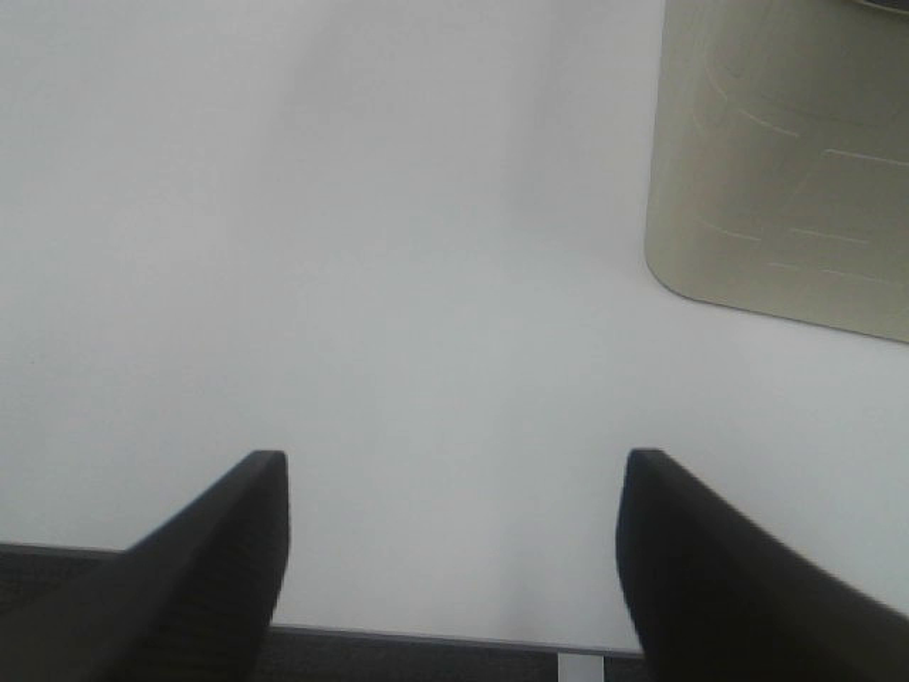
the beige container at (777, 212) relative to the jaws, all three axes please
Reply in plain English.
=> The move is 145 millimeters right, 3 millimeters up and 204 millimeters forward.
